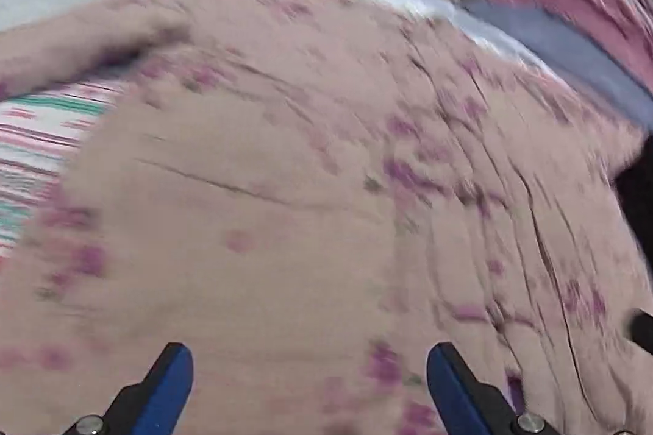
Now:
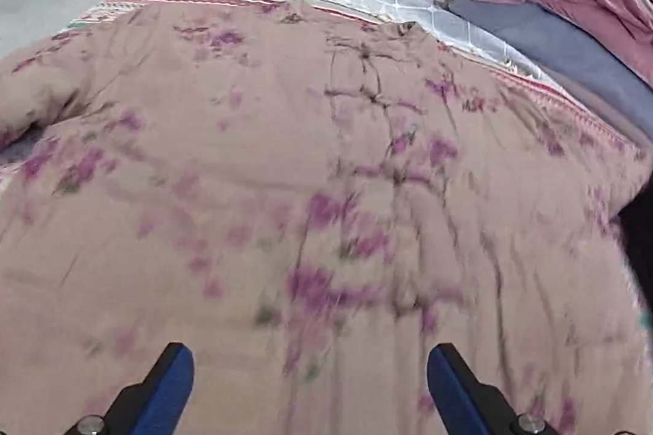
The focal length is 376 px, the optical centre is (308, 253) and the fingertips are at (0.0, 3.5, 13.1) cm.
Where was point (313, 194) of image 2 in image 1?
[390, 116]
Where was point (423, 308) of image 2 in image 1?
[480, 203]
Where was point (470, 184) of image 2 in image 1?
[498, 132]
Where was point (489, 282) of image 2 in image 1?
[523, 195]
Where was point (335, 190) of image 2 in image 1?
[404, 116]
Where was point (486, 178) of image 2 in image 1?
[510, 130]
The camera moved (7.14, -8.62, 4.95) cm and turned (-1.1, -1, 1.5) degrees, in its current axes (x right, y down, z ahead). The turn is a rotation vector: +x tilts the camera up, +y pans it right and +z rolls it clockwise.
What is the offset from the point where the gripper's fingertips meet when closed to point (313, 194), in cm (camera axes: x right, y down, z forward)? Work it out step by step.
In image 1: (390, 116)
Lens distortion: too large to triangulate
Depth ≈ 25.5 cm
Right of the camera = (x - centre x) · depth / focal length = (313 - 308) · 25.5 / 376 = 0.3 cm
Down from the camera = (y - centre y) · depth / focal length = (194 - 253) · 25.5 / 376 = -4.0 cm
From the fingertips = (right, down, depth) - fingertips = (0.3, -4.0, 25.5) - (0.0, 3.5, 13.1) = (0.3, -7.5, 12.4) cm
Between the fingers? no
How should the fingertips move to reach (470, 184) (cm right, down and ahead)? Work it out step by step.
In image 1: (498, 132)
Lens distortion: too large to triangulate
Depth ≈ 30.1 cm
Right of the camera ≈ 14.0 cm
Down from the camera ≈ -6.0 cm
From the fingertips = (right, down, depth) - fingertips = (14.0, -6.0, 30.1) - (0.0, 3.5, 13.1) = (14.0, -9.5, 17.0) cm
Between the fingers? no
